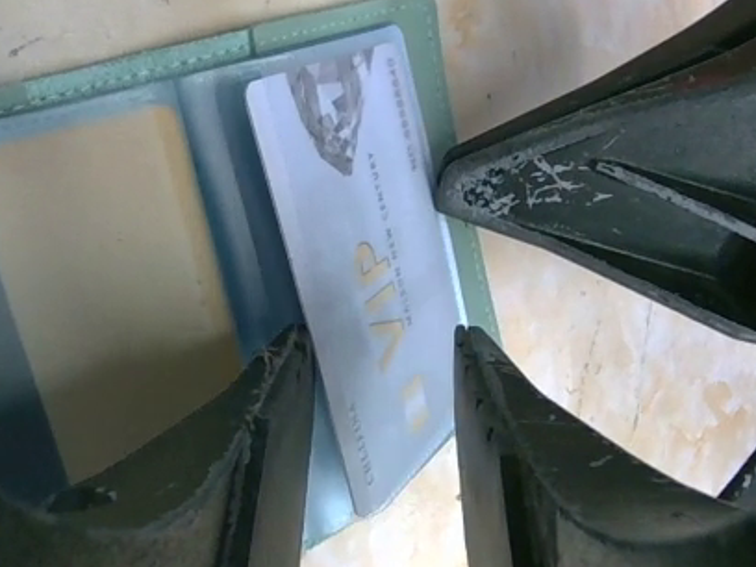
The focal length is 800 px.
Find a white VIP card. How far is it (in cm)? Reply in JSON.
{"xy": [332, 110], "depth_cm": 15.7}
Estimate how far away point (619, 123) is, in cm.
16.7
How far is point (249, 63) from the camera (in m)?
0.146
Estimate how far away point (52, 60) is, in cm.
12.8
